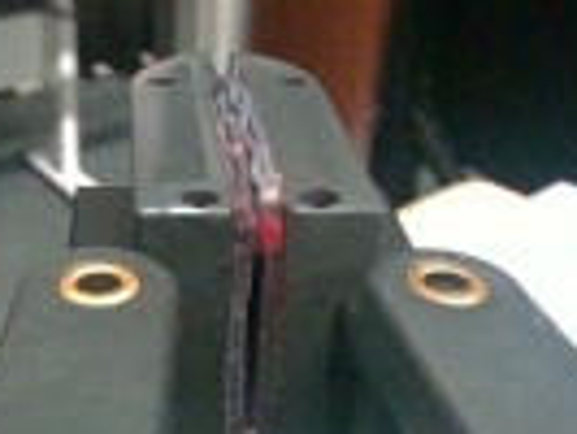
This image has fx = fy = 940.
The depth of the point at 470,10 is 1624mm.
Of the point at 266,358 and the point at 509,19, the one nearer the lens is the point at 266,358.
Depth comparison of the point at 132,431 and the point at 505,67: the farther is the point at 505,67.
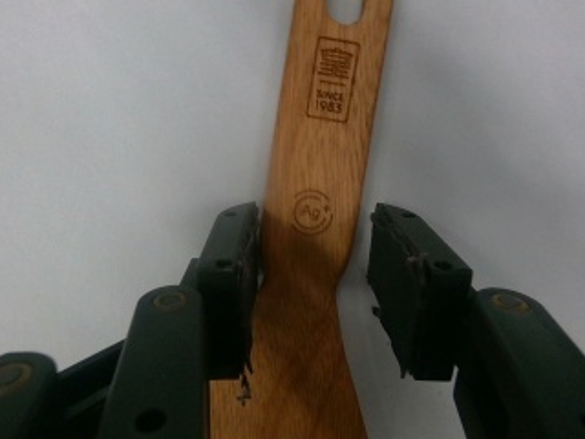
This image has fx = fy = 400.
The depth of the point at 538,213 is 117mm.
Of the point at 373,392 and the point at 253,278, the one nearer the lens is the point at 253,278.
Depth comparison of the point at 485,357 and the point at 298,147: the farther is the point at 298,147.
